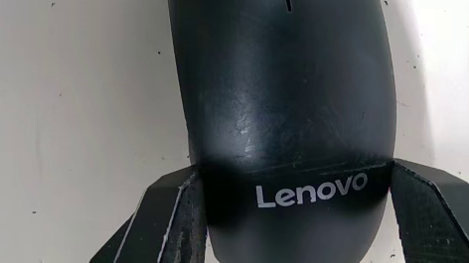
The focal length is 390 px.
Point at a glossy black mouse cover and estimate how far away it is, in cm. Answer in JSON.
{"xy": [283, 53], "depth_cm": 8.6}
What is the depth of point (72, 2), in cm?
12.4
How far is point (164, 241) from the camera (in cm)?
6.3
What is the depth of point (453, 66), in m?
0.131
